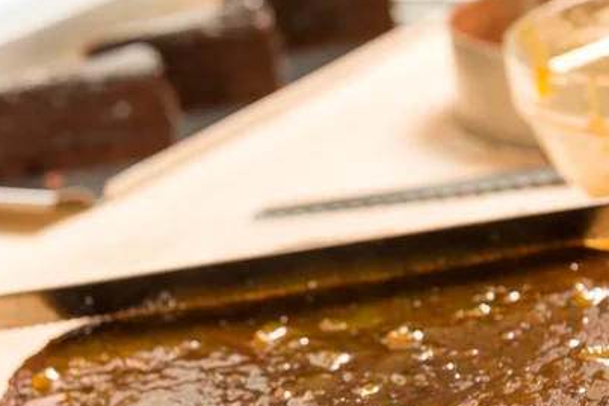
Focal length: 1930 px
Tell me the distance between the camera and the long knife blade at (426, 192).
Options: 58 inches | 101 inches | 33 inches
33 inches
What's the range from the camera to pixel (23, 94)?
Options: 40 inches | 22 inches | 12 inches
40 inches
What's the depth to pixel (591, 124)?
Options: 17 inches | 30 inches
30 inches
Compute the depth of pixel (127, 236) in camera coordinates.
Options: 35 inches | 66 inches
35 inches
Pixel (600, 17) is how far from the camera?
Options: 16 inches | 33 inches
33 inches
